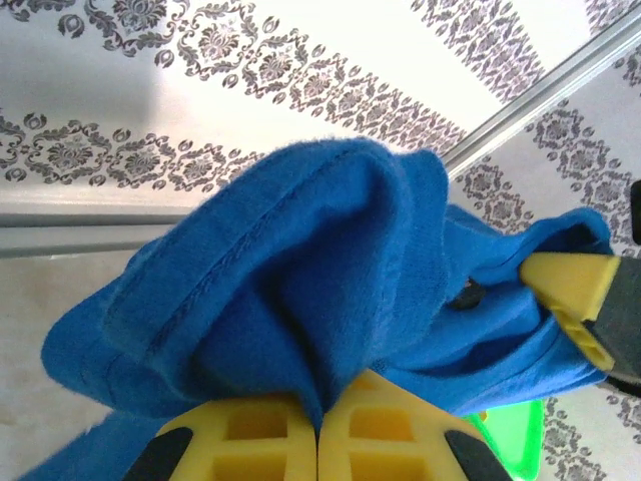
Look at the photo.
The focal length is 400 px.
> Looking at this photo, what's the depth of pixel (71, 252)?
I'd say 33.8 centimeters.
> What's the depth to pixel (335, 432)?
About 6.4 centimeters.
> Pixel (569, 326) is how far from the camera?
Estimated at 18.9 centimeters.
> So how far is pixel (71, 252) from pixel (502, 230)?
approx 62.9 centimeters
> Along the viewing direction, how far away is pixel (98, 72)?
Approximately 25.7 centimeters.
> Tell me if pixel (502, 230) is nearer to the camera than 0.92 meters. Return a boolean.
true
